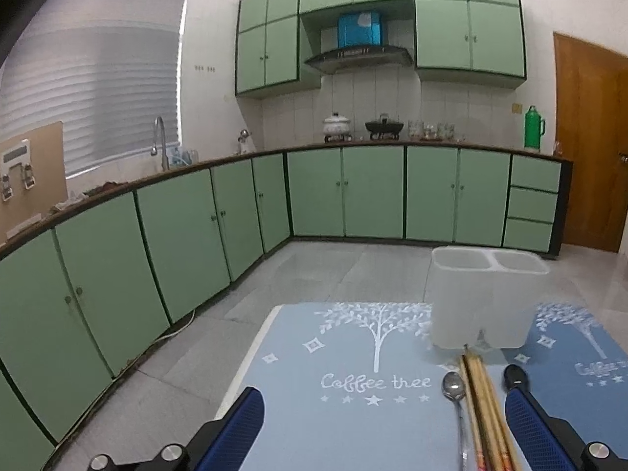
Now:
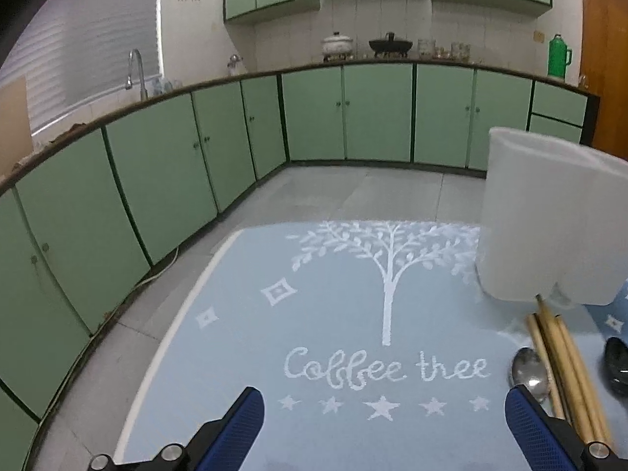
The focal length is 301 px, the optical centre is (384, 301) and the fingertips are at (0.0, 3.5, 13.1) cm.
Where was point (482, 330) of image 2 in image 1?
[429, 364]
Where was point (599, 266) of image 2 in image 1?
[505, 324]
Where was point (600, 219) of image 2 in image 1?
[499, 298]
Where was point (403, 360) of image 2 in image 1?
[384, 379]
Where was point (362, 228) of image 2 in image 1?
[362, 308]
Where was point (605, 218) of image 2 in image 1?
[502, 297]
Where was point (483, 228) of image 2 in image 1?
[433, 308]
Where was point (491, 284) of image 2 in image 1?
[437, 340]
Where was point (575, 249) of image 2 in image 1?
[487, 316]
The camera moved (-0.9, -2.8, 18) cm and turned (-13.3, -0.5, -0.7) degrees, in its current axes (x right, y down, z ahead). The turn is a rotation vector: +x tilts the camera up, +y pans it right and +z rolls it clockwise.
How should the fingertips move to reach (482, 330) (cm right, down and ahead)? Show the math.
Same point in image 1: (429, 364)
Lens distortion: small
Corrected for the turn = (429, 364) rotated by (13.3, 0.5, 0.7) degrees = (430, 294)
Shift in x = 430 - 482 = -52 px
Pixels from centre = 430 - 384 = 46 px
Depth = (focal length · move right - pixels from centre · move ahead) / shift = (301 · (-0.9) - 46 · 18) / (-52) = (-270.9 - 828) / (-52) = -1098.9 / (-52) = 21.1 cm
Right of the camera ≈ 7.3 cm
Down from the camera ≈ 2.2 cm
Offset = (right, down, depth) - fingertips = (7.3, 2.2, 21.1) - (0.0, 3.5, 13.1) = (7.3, -1.3, 8.0) cm
Between the fingers? no
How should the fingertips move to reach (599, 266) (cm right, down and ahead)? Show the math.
Same point in image 1: (505, 324)
Lens distortion: too large to triangulate
Depth ≈ 19.7 cm
Right of the camera ≈ 17.5 cm
Down from the camera ≈ -2.9 cm
Offset = (right, down, depth) - fingertips = (17.5, -2.9, 19.7) - (0.0, 3.5, 13.1) = (17.5, -6.4, 6.6) cm
Between the fingers? no
